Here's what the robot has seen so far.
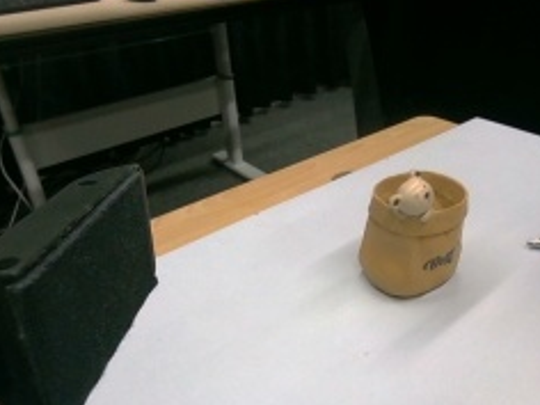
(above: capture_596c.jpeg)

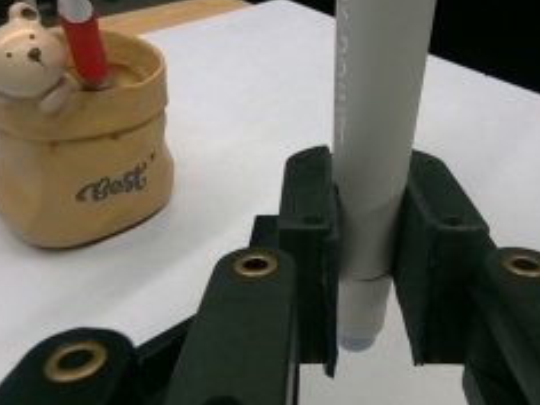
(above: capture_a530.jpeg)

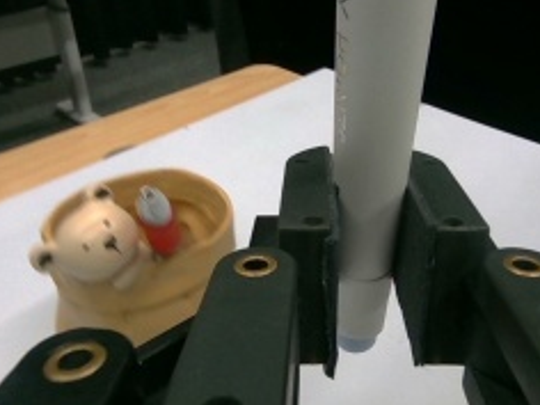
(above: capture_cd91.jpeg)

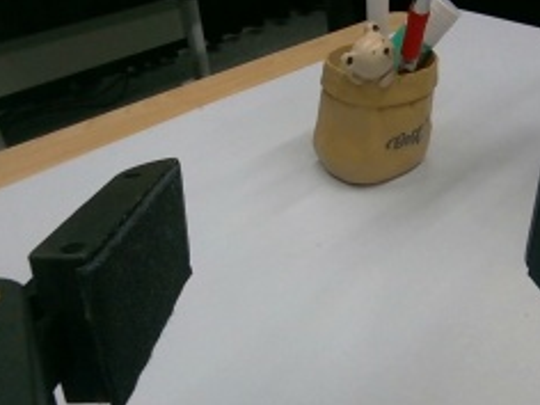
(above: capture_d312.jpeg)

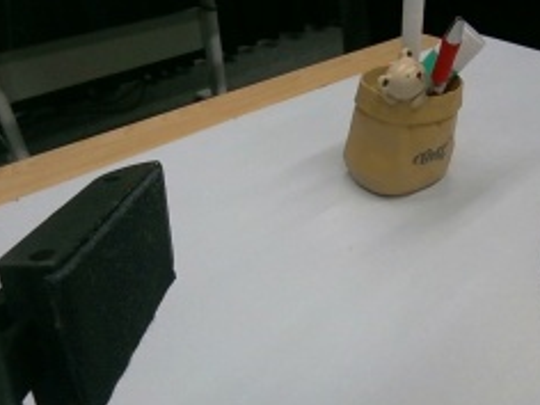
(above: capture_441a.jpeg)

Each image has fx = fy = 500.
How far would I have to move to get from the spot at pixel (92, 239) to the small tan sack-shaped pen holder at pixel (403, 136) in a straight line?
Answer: 1.0 feet
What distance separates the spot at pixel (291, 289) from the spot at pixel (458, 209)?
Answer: 0.5 feet
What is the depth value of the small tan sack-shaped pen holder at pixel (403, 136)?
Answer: 1.1 feet
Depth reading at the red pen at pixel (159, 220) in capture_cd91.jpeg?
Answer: 0.5 feet
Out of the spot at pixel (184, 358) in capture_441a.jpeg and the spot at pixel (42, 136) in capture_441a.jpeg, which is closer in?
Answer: The spot at pixel (184, 358) in capture_441a.jpeg
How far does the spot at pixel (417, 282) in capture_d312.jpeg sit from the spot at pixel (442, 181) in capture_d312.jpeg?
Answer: 0.3 feet
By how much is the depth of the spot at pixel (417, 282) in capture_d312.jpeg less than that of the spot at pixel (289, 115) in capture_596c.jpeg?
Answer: 7.9 feet
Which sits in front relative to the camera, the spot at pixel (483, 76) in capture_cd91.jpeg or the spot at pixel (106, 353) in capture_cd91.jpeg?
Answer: The spot at pixel (106, 353) in capture_cd91.jpeg
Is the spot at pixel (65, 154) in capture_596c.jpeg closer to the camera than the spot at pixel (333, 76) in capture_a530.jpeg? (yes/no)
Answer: No
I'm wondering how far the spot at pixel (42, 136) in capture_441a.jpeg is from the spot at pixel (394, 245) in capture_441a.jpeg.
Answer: 6.3 feet
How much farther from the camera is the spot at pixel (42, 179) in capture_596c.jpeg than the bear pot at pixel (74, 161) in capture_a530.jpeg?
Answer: 6.4 feet
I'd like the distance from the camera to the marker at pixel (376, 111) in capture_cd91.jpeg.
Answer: 0.3 feet
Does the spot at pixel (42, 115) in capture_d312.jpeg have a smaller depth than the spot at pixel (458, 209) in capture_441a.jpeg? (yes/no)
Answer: No
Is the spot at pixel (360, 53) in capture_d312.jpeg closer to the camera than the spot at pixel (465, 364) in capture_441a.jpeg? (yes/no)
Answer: No
